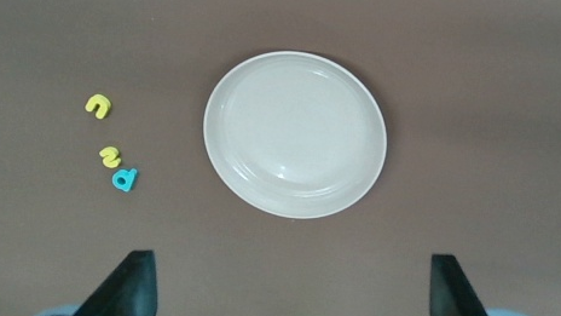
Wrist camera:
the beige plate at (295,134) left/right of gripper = left
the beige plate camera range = 520 mm
